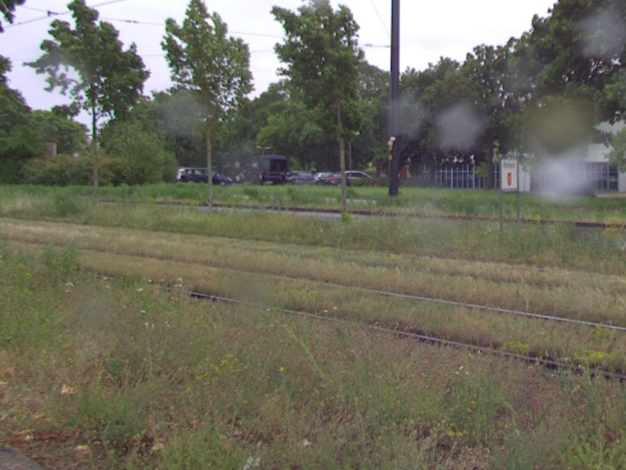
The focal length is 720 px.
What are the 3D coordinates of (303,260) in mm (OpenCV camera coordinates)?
(-119, 394, 12004)

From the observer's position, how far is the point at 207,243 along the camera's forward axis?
1545 cm

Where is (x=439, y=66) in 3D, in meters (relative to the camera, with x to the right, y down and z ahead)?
(9.10, -11.78, 50.76)

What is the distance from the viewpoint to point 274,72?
666 inches

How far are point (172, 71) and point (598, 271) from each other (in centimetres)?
1520

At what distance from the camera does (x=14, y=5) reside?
27.2 ft

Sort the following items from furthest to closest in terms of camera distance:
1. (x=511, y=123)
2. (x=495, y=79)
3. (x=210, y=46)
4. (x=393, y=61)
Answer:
(x=495, y=79) > (x=511, y=123) > (x=393, y=61) > (x=210, y=46)

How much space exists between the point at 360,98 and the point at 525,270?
8737 millimetres

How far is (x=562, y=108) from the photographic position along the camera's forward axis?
29715 millimetres

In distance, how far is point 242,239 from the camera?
54.7ft

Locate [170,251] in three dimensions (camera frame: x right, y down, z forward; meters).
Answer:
(-2.46, 0.26, 13.52)

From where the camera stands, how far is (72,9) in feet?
83.2

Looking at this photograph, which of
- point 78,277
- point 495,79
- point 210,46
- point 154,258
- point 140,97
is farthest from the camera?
point 495,79

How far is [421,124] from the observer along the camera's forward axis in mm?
50784

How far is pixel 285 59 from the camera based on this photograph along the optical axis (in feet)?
58.6

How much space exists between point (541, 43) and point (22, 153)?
33.8m

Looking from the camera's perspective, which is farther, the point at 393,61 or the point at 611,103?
the point at 393,61

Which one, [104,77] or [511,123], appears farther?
[511,123]

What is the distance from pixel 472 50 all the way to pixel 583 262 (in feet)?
118

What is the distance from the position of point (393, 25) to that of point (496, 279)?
22.2m

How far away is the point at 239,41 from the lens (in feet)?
71.0

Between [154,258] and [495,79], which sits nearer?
[154,258]

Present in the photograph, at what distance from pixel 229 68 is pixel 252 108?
1319mm
